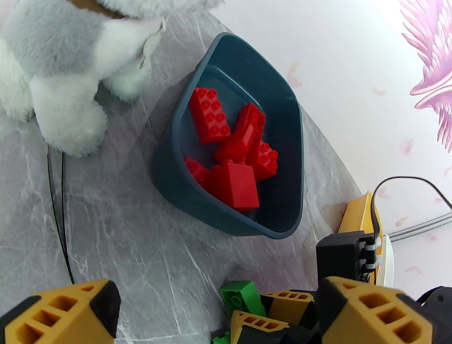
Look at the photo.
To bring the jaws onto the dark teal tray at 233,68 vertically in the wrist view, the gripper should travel 7.7 centimeters up.
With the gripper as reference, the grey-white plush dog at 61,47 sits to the left.
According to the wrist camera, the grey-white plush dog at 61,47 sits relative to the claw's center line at 10.5 centimeters up.
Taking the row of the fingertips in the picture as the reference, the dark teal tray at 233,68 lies above it.
